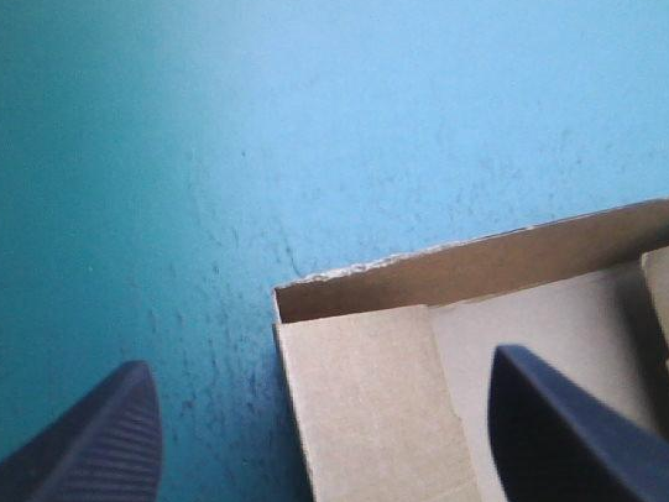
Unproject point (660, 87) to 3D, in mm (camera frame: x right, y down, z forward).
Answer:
(230, -116, 441)

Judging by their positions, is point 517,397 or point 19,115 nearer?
point 517,397

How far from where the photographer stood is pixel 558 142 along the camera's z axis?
42.4 centimetres

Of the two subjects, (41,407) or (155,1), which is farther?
(155,1)

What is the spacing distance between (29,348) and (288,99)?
0.23m

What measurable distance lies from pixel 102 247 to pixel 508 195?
0.877 feet

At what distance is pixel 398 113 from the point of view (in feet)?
1.38

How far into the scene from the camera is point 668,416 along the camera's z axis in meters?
0.38

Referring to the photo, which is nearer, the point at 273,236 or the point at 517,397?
the point at 517,397

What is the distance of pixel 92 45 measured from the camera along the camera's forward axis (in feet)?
1.37

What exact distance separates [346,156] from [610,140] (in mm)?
182

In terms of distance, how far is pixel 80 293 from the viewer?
14.83 inches

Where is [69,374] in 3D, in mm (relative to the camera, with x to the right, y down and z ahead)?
(-158, 74, 365)

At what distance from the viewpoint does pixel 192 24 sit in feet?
1.40

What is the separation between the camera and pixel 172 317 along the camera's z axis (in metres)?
0.38

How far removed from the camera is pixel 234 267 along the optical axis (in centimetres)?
38.7

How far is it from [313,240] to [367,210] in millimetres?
42

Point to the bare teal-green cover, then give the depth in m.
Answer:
[109,156], 0.399 m
